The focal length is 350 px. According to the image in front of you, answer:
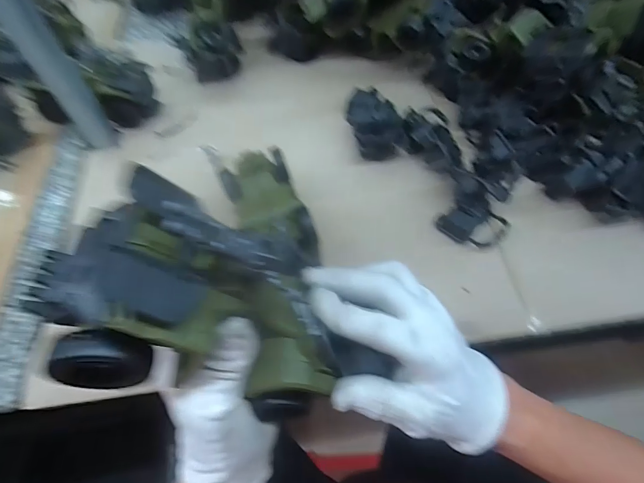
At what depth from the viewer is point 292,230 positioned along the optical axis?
1.134 ft

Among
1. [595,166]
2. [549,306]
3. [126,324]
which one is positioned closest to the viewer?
[126,324]

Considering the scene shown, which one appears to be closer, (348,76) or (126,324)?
(126,324)

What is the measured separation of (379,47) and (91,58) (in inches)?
17.04

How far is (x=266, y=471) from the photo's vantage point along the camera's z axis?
0.771 feet

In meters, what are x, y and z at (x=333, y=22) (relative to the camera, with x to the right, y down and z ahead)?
(0.019, -0.342, 0.551)

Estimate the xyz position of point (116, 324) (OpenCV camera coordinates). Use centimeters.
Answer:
(-7.7, 3.1, 13.2)

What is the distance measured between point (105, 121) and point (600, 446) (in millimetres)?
667

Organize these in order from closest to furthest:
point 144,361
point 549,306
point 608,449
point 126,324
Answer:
point 126,324 → point 144,361 → point 608,449 → point 549,306

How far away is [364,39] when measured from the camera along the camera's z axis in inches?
22.57

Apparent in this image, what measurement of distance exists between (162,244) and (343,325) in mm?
108

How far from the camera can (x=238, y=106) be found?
633 mm

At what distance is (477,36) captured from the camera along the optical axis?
1.733 feet

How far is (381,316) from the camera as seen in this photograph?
215 mm

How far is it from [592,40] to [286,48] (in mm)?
436

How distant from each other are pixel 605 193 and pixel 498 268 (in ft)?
0.510

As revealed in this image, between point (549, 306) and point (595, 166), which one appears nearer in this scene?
point (595, 166)

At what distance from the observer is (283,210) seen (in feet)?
1.208

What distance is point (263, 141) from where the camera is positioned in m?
0.654

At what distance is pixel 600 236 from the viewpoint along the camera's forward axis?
45.9cm

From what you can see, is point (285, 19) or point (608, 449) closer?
point (608, 449)

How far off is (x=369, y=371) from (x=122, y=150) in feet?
1.680

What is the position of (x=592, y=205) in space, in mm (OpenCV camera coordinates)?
(340, -45, 443)
